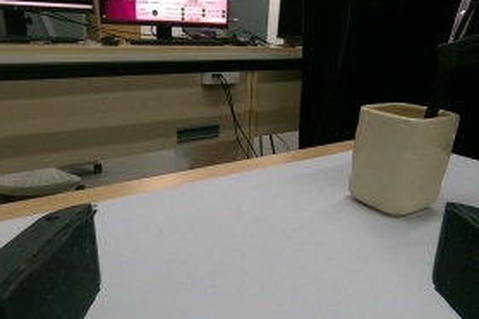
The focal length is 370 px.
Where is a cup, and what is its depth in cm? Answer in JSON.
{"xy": [402, 141], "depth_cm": 37.0}
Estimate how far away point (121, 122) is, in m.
1.46
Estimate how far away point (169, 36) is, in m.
1.80
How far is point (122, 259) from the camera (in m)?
0.32
